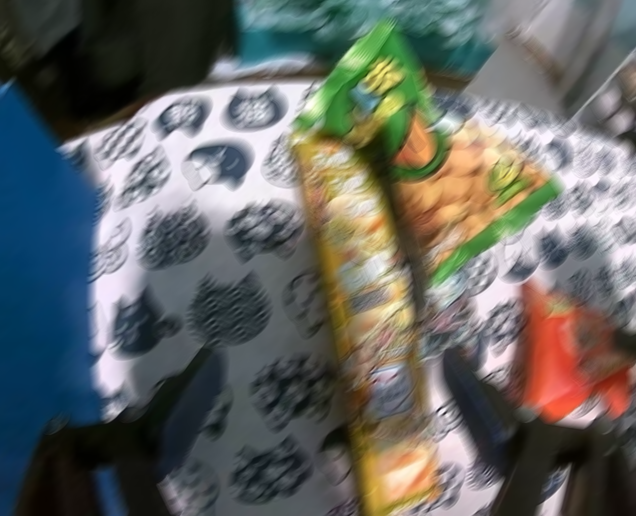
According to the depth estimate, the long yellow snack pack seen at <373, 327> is 13.4 centimeters from the camera.
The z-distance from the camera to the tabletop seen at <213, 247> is 15.6 centimeters.
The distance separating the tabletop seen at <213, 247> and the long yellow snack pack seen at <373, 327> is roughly 9.1 centimeters.
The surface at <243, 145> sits 18.1 centimeters from the camera.
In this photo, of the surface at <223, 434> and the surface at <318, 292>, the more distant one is the surface at <318, 292>.
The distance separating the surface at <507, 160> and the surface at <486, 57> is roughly 36.6 centimeters.
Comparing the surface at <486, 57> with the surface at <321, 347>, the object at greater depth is the surface at <486, 57>.
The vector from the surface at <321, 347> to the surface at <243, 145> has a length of 13.0 centimeters.
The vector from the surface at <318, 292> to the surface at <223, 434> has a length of 9.1 centimeters.
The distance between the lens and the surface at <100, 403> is 12.4 centimeters.
